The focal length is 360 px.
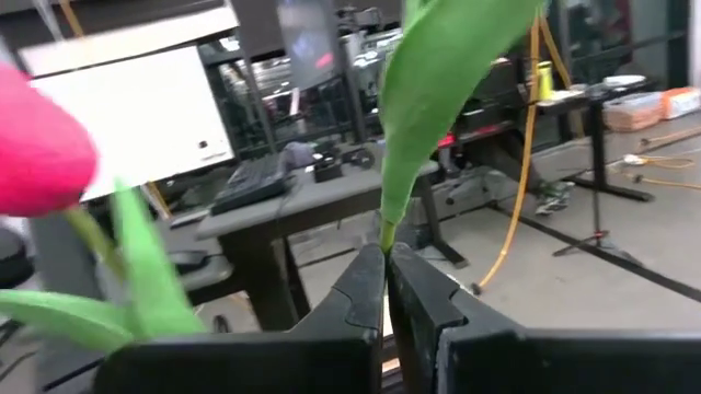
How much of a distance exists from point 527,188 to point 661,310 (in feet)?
4.052

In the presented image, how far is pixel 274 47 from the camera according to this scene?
10.161 feet

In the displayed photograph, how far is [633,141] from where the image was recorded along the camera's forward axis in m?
3.486

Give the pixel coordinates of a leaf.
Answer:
(439, 99)

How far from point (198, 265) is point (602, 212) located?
2.584 metres

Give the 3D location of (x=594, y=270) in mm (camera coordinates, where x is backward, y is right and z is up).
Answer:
(-1815, 1220, -381)

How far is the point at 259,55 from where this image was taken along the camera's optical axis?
3.078m

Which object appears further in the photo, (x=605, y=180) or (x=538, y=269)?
(x=605, y=180)

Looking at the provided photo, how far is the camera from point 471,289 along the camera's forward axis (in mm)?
1917

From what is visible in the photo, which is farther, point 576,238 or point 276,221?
point 576,238

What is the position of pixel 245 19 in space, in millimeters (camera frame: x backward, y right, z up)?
(-2992, -945, 1509)

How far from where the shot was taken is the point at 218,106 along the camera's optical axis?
8.776 feet

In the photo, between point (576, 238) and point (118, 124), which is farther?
point (118, 124)

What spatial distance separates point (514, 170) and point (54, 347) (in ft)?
8.419

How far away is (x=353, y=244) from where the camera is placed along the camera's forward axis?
285.5 centimetres

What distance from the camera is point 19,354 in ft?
7.650

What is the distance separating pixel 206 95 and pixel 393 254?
2884 millimetres

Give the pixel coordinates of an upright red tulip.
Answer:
[39, 153]

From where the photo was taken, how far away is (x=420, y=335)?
7.1 cm
